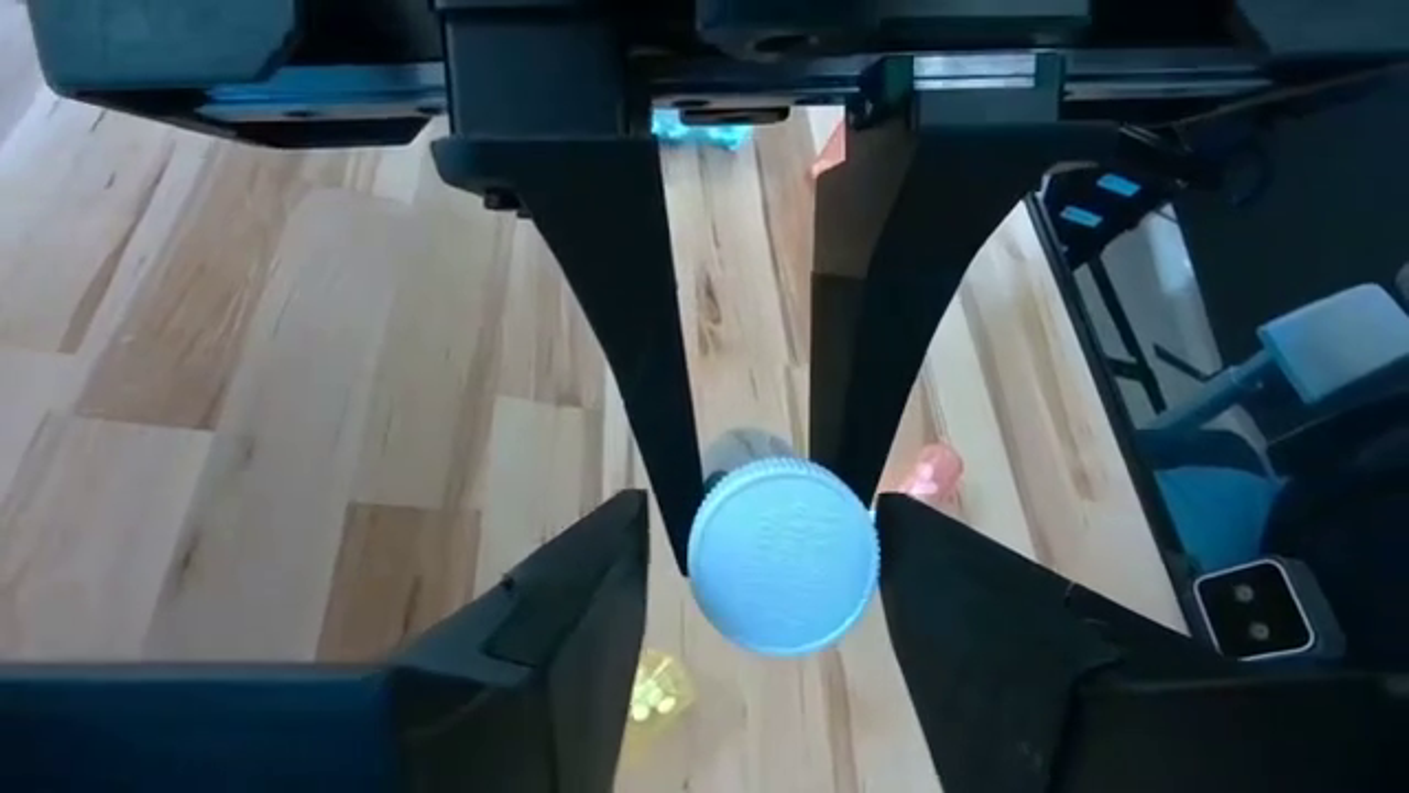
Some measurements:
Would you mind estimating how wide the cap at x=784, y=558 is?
Close to 2.6 centimeters.
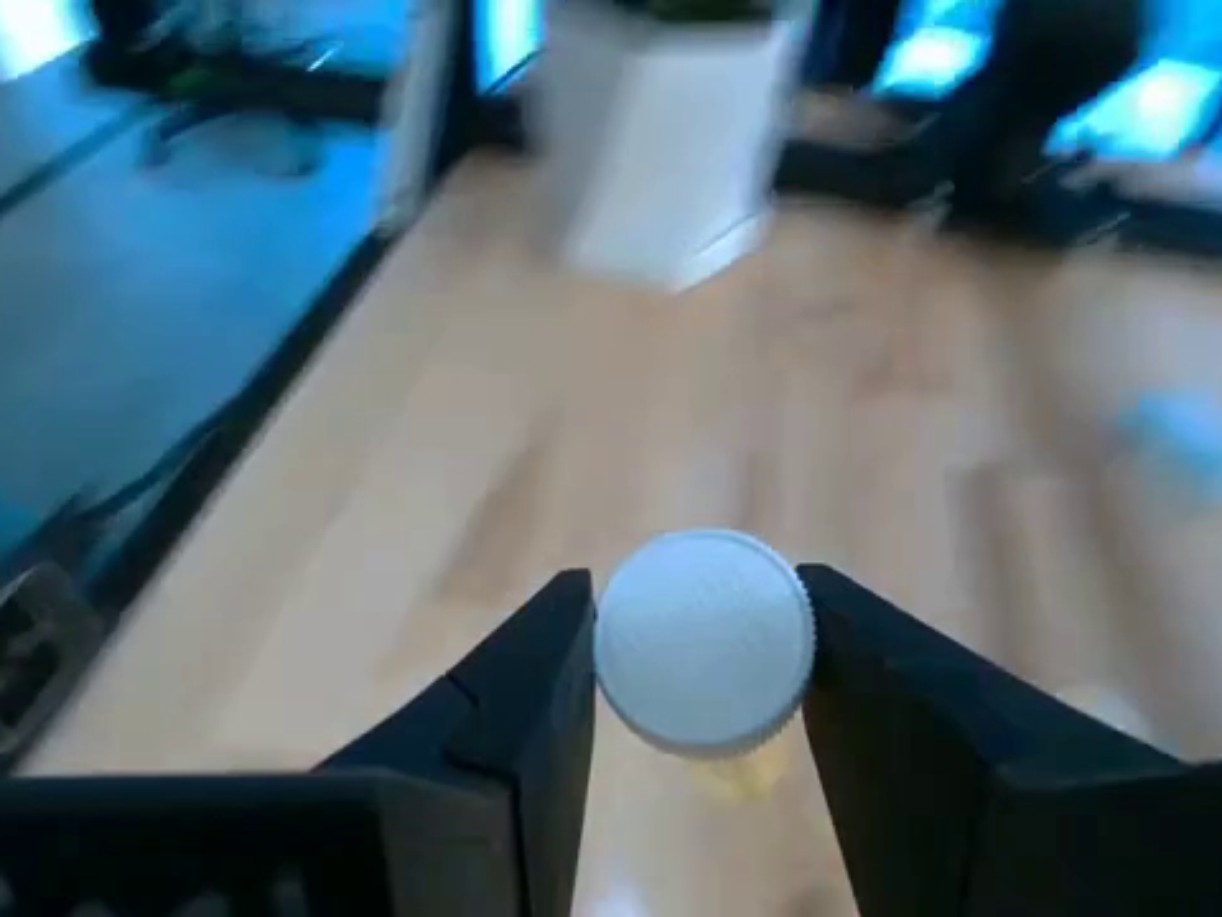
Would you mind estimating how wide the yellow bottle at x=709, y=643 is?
Close to 2.7 centimeters.
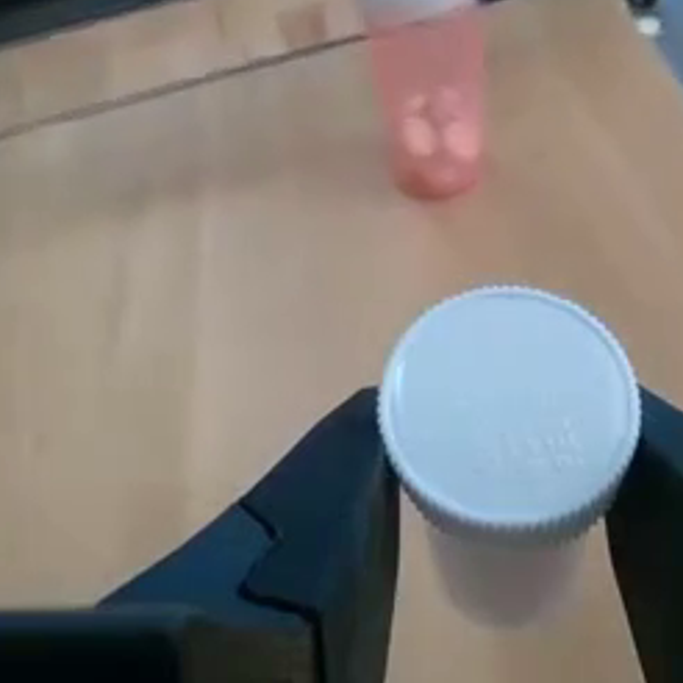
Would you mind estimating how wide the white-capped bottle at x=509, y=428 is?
Close to 2.5 centimeters.
